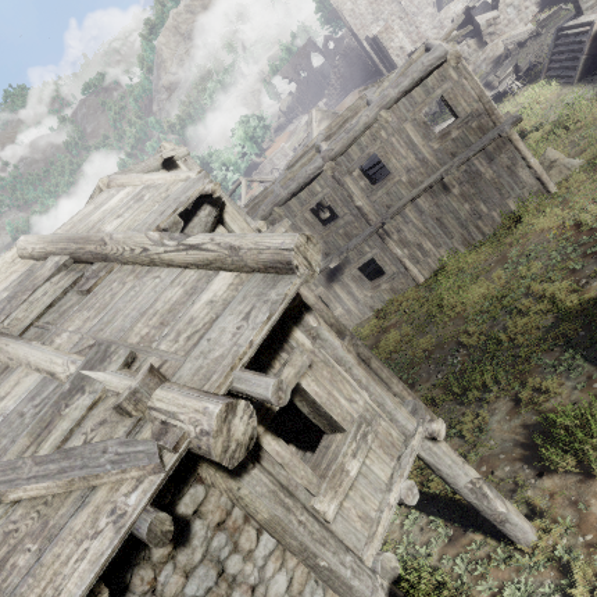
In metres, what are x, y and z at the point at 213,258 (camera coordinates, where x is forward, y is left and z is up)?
(5.44, 1.08, 0.47)

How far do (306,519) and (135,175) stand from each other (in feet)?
24.8

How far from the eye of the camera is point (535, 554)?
700cm

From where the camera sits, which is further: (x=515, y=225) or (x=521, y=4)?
(x=521, y=4)

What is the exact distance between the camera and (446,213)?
1585 centimetres

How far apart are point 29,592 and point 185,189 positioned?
660cm

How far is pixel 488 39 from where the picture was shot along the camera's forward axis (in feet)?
121

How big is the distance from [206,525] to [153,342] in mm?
2002

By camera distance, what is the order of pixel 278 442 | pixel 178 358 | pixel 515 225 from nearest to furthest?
pixel 178 358
pixel 278 442
pixel 515 225

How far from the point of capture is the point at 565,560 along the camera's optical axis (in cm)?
671

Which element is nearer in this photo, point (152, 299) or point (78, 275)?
point (152, 299)

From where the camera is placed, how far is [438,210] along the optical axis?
623 inches

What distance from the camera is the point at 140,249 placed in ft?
20.0

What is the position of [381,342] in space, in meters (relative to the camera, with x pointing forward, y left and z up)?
(14.72, -2.56, -1.48)

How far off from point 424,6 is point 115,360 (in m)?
60.4

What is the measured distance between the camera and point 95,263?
6694 millimetres

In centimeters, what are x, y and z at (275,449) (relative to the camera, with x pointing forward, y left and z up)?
(481, 27, -169)

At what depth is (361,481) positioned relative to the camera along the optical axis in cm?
545

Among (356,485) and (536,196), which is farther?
(536,196)

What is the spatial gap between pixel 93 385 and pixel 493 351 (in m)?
9.59

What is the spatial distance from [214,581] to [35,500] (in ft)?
5.87

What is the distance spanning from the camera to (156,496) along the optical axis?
11.7 feet

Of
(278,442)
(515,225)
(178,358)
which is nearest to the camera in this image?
(178,358)
